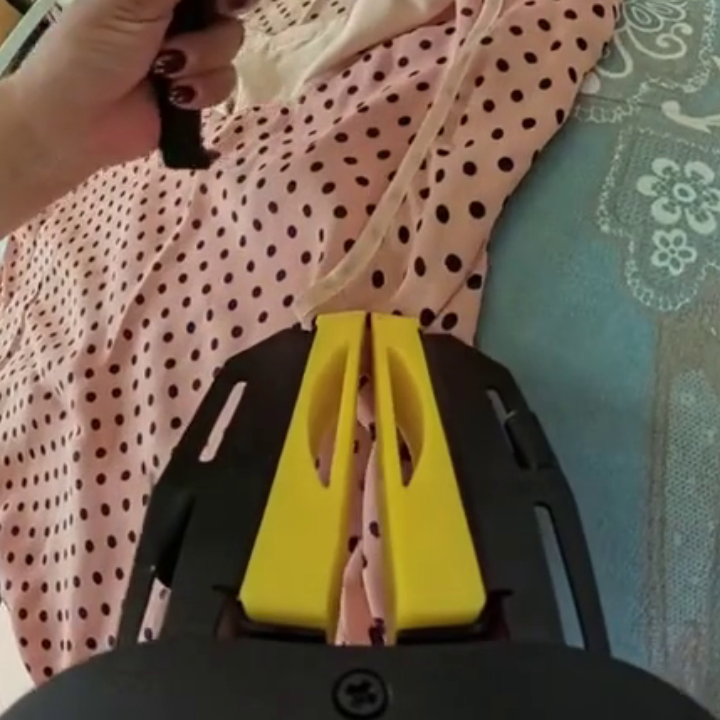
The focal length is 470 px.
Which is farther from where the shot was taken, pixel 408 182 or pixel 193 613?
pixel 408 182

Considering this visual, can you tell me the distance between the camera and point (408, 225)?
0.165m

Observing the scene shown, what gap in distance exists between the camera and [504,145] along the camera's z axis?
0.153 metres

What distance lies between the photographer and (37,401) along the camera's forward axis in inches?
9.68

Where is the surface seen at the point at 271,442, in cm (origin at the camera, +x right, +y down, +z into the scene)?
(-1.6, 1.5, 8.3)

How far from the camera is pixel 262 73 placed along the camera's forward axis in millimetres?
242

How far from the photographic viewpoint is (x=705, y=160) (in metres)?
0.126

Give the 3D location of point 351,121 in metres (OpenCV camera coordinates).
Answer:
(-0.004, -0.105, 0.191)

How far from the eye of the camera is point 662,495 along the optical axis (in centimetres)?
11.1

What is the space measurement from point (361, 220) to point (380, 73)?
0.301 ft

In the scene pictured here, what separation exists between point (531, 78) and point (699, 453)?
0.471 ft

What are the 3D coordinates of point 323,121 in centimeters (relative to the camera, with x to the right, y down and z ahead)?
(-1.9, -11.9, 21.5)

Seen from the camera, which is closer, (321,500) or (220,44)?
(321,500)

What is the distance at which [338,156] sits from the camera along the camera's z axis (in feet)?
0.613

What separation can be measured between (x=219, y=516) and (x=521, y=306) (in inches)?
4.45

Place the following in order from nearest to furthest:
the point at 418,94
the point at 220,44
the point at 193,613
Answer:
the point at 193,613
the point at 220,44
the point at 418,94

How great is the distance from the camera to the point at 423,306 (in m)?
0.149

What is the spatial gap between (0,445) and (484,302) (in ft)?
0.999

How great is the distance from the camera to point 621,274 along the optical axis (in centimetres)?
13.2

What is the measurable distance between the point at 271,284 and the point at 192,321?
0.154 ft

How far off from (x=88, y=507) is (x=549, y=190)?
241mm

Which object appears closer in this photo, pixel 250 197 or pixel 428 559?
pixel 428 559

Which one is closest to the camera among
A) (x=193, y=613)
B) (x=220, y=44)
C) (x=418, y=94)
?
(x=193, y=613)
